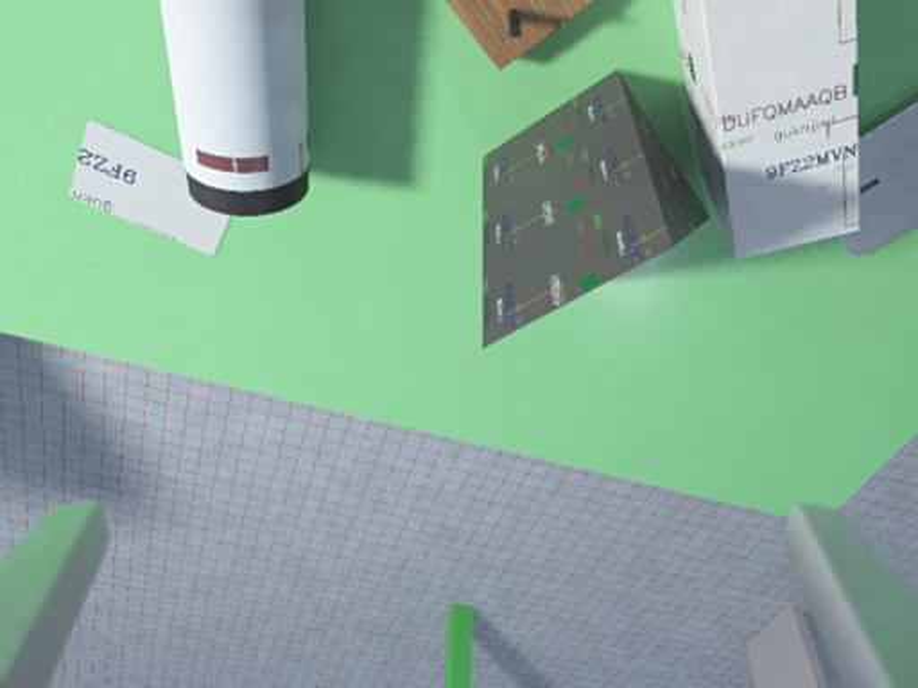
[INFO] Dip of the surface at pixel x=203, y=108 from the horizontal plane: 20°
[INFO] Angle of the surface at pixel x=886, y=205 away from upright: 90°
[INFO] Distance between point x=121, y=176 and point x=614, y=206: 28.7 cm
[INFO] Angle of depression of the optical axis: 49°
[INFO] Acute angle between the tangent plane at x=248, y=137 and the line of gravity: 73°
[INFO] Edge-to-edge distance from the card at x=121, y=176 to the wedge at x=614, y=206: 14.0 cm
